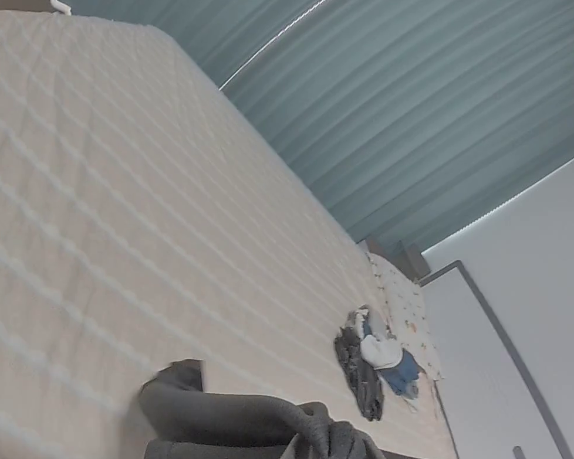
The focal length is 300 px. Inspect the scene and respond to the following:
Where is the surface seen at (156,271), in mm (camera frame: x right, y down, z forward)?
(-212, 63, 479)

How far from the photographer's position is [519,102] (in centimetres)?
151.4

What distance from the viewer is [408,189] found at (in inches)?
74.50

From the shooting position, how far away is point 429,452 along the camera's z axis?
0.804 m

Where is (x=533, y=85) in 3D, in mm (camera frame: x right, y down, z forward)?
(1466, -958, 1446)

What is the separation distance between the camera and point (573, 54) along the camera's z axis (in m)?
1.292

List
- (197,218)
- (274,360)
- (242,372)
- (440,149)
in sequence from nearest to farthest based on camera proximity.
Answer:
(242,372) < (274,360) < (197,218) < (440,149)

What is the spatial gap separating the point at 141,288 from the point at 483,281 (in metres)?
1.719

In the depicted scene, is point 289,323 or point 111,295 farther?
point 289,323

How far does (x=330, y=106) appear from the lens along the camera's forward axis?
5.557 feet

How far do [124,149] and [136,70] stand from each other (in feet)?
1.338

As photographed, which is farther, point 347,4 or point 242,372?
point 347,4

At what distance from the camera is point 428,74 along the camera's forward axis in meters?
1.536

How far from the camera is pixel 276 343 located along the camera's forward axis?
602 mm

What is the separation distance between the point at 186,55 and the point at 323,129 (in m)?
0.838

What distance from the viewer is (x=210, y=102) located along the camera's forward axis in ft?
3.859

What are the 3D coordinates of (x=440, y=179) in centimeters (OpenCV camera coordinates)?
(98.2, -35.3, 182.9)

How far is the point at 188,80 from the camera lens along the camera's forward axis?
1.121 metres

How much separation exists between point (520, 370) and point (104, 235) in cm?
151.5

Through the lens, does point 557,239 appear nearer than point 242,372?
No

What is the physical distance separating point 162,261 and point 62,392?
26.9cm

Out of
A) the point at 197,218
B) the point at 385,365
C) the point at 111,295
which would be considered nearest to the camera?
the point at 111,295

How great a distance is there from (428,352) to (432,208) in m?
1.062
